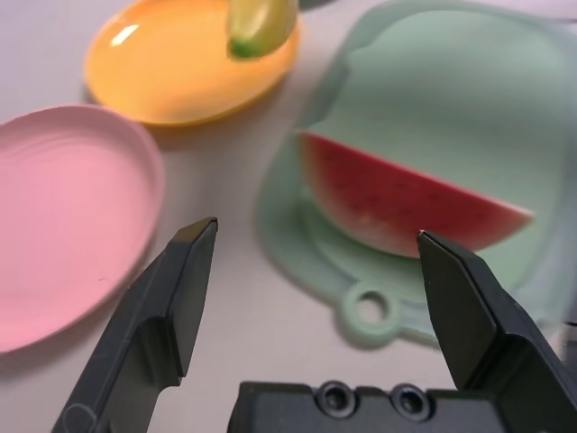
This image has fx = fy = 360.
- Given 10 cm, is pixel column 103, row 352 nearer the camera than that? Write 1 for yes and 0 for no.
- 1
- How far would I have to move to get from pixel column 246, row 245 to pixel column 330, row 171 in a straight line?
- 80 mm
